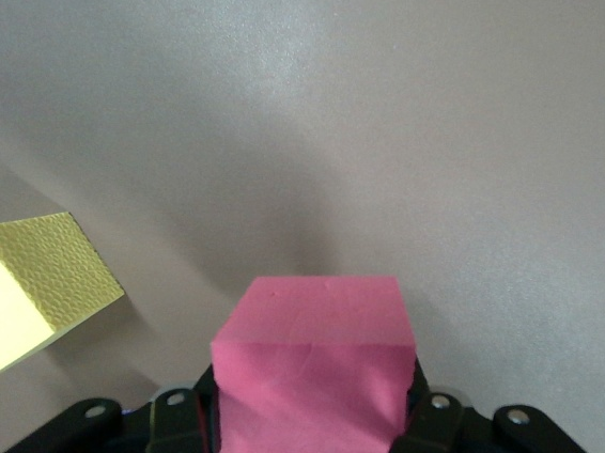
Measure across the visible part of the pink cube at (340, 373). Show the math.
Physical size ≈ 5.6 cm
Edge pixels: (215, 373), (412, 373)
Size in the image = 412 - 215 = 197 px
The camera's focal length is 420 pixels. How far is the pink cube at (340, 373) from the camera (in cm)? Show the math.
Depth = focal length × physical size / size in the image = 420 × 5.6 / 197 = 11.9 cm
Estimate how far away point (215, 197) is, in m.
0.239
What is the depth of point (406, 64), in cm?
22.6
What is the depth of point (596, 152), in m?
0.232
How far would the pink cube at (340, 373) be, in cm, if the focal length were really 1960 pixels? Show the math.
Depth = focal length × physical size / size in the image = 1960 × 5.6 / 197 = 55.7 cm
